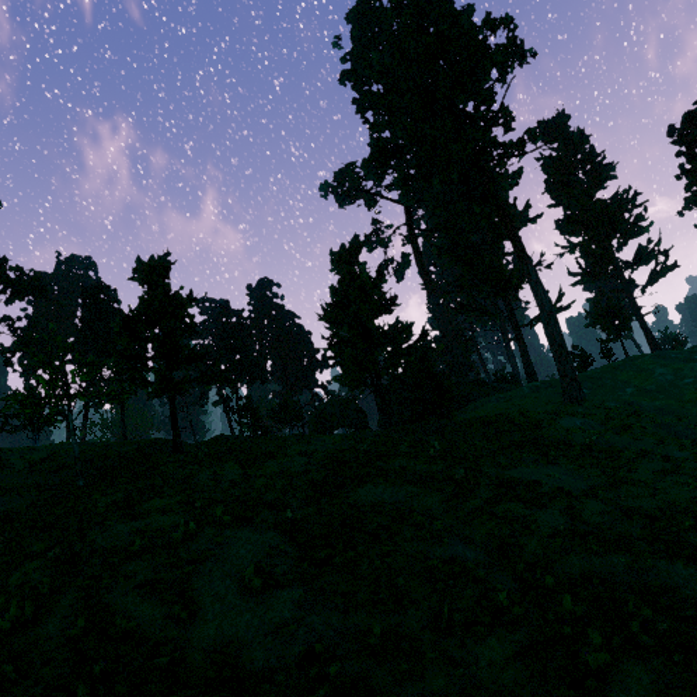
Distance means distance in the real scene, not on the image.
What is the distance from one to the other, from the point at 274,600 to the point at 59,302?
76.2 metres

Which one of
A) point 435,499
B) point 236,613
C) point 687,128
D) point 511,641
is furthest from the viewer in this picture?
point 687,128

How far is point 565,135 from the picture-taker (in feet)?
220

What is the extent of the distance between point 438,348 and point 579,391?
1214 centimetres

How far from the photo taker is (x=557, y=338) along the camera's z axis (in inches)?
1475

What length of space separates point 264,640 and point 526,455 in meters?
16.6

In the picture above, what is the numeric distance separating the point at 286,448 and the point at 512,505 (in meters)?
13.6

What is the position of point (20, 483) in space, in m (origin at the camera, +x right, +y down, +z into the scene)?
(-18.61, 7.68, 24.76)

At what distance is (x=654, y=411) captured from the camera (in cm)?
3227

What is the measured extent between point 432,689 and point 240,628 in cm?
400

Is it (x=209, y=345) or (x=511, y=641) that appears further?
(x=209, y=345)

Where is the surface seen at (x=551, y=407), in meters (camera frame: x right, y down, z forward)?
(16.32, 4.86, 36.35)

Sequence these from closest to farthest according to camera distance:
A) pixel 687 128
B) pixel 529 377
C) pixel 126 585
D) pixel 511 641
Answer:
pixel 511 641
pixel 126 585
pixel 687 128
pixel 529 377

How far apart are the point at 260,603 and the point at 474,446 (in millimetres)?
15683

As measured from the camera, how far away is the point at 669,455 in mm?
23846

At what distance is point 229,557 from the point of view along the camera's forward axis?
1133 cm

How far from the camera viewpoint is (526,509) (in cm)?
1437

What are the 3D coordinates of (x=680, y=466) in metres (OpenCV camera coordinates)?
(15.77, 5.67, 21.46)

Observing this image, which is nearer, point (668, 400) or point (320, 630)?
point (320, 630)

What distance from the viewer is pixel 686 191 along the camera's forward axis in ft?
145

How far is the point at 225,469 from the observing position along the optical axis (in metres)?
20.1

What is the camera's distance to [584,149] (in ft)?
222

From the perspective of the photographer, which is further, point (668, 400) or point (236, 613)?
point (668, 400)
